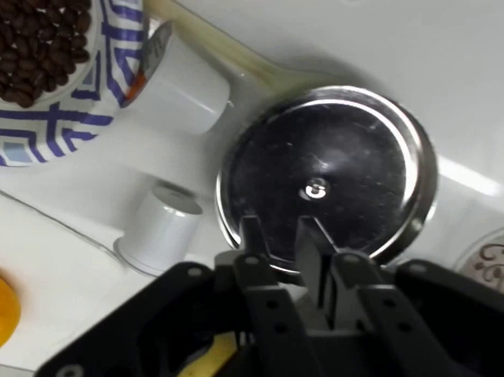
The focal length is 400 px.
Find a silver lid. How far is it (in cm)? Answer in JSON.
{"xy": [327, 157], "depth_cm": 23.5}
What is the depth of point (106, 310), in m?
0.316
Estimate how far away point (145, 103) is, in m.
0.199
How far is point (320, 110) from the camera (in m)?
0.218
